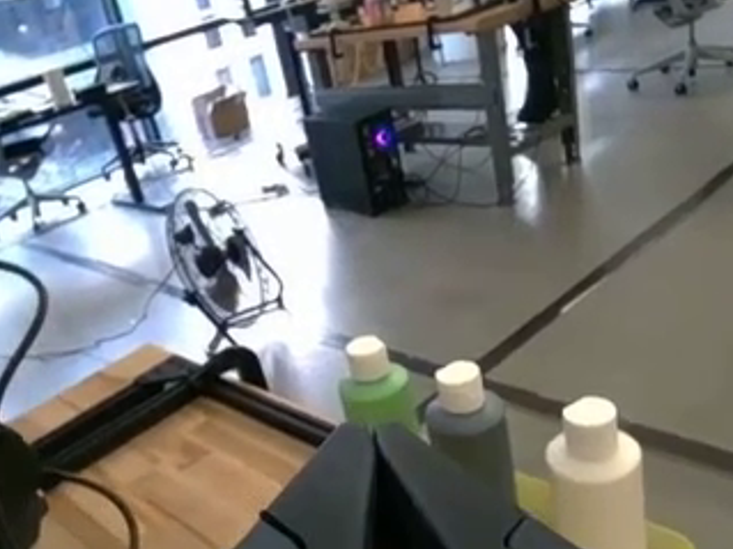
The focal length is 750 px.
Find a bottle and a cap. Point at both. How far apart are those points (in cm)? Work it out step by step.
Bottle: pixel (596, 465), depth ≈ 38.9 cm
Cap: pixel (589, 416), depth ≈ 38.9 cm
Gap in the image plane ≈ 2.6 cm
Depth gap = 38.9 - 38.9 = 0.0 cm
Total distance = sqrt(gap in the image plane^2 + depth gap^2) = sqrt(2.6^2 + 0.0^2) = 2.6 cm
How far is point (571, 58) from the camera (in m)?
3.561
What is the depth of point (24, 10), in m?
4.593
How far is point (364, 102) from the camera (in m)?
3.612
